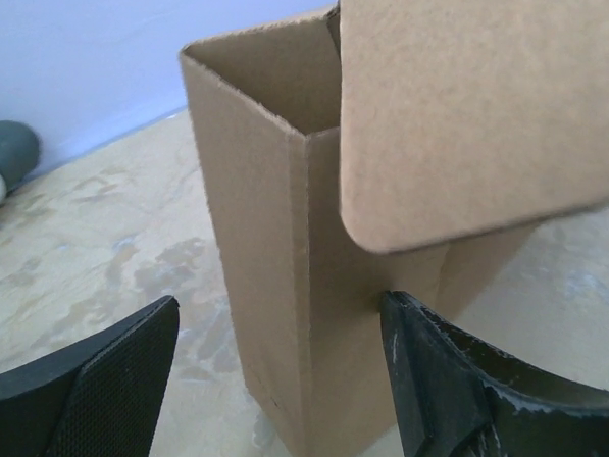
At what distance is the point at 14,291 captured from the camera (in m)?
0.318

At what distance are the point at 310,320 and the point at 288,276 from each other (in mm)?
16

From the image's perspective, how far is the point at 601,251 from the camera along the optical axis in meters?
0.329

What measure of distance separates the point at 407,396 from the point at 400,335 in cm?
1.7

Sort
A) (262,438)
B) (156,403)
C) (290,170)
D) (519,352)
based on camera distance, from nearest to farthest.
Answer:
(290,170) → (156,403) → (262,438) → (519,352)

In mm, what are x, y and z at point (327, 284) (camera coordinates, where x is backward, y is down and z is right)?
(-127, 16, 7)

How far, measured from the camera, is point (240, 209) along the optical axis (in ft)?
0.452

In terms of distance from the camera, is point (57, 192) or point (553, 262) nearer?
point (553, 262)

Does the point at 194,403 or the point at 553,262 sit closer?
the point at 194,403

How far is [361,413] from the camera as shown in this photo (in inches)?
7.88

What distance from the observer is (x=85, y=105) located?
457 millimetres

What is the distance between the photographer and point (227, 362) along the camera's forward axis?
27.3 centimetres

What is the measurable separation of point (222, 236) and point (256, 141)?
63 millimetres

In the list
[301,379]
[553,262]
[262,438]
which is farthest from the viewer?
[553,262]

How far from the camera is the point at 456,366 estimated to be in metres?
0.087

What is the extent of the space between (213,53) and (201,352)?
0.646 feet

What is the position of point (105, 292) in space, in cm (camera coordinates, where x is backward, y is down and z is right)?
(-31.5, 4.5, -14.2)

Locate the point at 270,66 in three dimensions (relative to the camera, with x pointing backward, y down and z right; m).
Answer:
(-0.151, -0.056, -0.012)

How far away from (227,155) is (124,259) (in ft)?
0.795

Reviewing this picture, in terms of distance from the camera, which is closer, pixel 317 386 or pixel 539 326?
pixel 317 386

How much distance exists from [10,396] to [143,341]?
48 mm

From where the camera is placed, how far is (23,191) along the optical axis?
401 mm

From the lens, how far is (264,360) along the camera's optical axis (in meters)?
0.189
